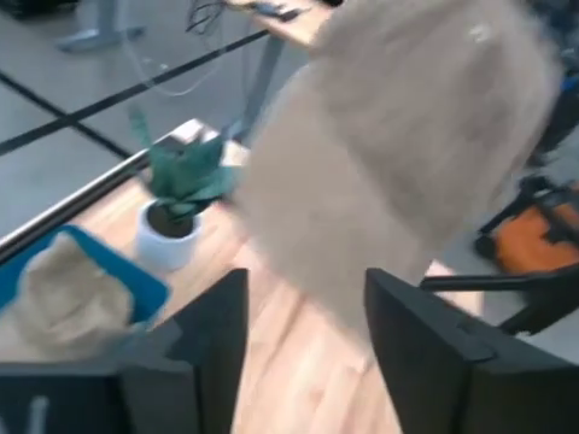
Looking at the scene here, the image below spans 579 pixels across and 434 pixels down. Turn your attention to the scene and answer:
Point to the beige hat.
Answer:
(403, 157)

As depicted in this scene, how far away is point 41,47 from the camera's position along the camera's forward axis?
237.4 centimetres

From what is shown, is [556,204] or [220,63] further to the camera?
[220,63]

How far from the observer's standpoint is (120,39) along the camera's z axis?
276.8 cm

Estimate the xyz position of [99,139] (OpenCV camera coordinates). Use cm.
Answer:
(-100.6, -41.0, 202.0)

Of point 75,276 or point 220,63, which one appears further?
point 220,63

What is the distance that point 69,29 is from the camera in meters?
2.63

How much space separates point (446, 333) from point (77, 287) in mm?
528

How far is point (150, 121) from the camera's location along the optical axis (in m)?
2.27

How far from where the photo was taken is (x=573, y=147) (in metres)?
4.09

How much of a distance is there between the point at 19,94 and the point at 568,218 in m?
3.07

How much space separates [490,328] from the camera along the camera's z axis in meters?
0.07

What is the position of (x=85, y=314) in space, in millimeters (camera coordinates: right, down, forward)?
(-239, 113, 443)

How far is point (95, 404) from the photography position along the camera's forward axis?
0.110 ft

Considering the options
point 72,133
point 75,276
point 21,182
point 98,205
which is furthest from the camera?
point 72,133

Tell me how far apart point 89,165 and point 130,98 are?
67.5 centimetres

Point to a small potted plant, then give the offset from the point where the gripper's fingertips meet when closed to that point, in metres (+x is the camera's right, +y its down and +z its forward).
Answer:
(168, 223), offset (-0.192, -0.010, 0.484)

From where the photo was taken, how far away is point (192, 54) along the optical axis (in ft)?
9.79

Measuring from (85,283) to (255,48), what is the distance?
3.26m
